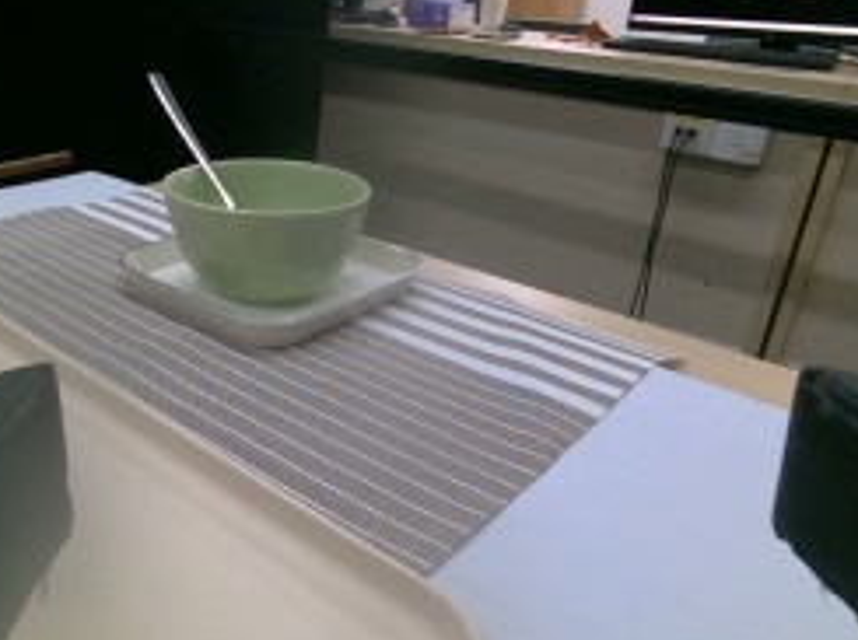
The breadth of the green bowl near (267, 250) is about 10.1 centimetres.
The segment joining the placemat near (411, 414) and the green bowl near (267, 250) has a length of 12.4 centimetres.
